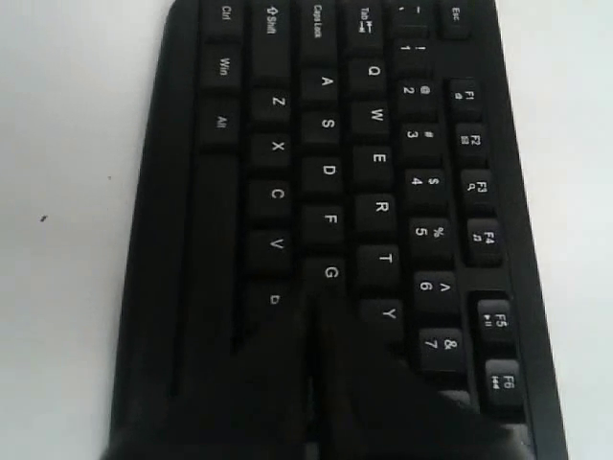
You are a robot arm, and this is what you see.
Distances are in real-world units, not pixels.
<question>how far pixel <311, 193> from pixel <511, 349></question>
<answer>8.4 cm</answer>
<question>how about pixel <311, 193>, is it farther than 23 cm from the camera
Yes or no?</question>
<answer>no</answer>
<question>Who's closer to the camera, pixel <511, 349> or pixel <36, 54>?</question>
<answer>pixel <511, 349></answer>
<question>is pixel <467, 332> closer than 30 cm to the camera
Yes or no?</question>
<answer>yes</answer>
<question>Checking: how far is pixel <467, 55> from my camera right now?</question>
<answer>19.2 cm</answer>
